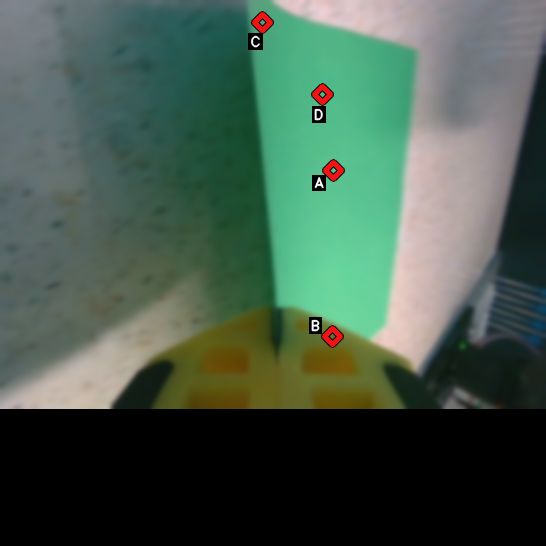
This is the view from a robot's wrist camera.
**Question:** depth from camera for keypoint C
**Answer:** The distance from the camera to keypoint C comes out to 10.9 centimeters.

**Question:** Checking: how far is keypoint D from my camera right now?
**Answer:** Measured from the camera, keypoint D is 14.0 centimeters away.

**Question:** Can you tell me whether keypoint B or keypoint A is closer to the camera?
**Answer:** In the comparison between keypoint B and keypoint A, the closer to the camera is keypoint B.

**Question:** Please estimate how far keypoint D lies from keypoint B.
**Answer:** In the real scene, keypoint D and keypoint B are separated by 10.2 centimeters, point to point.

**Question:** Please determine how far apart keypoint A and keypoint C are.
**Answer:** The distance from keypoint A to keypoint C is 7.4 centimeters.

